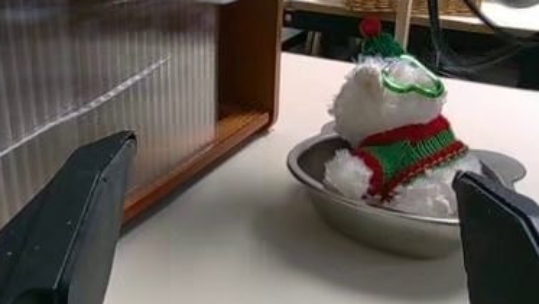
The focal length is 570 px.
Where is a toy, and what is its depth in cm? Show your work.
Location: (402, 159)
Edges: (336, 99), (467, 148)
Apparent size = √((467 − 336)² + (148 − 99)²) = 140 px
Physical size ≈ 8.7 cm
Distance from the camera = focal length × physical size ÷ apparent size = 570 × 8.7 ÷ 140 = 35.4 cm
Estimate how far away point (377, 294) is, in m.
0.313
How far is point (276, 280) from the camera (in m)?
0.321
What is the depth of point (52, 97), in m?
0.282
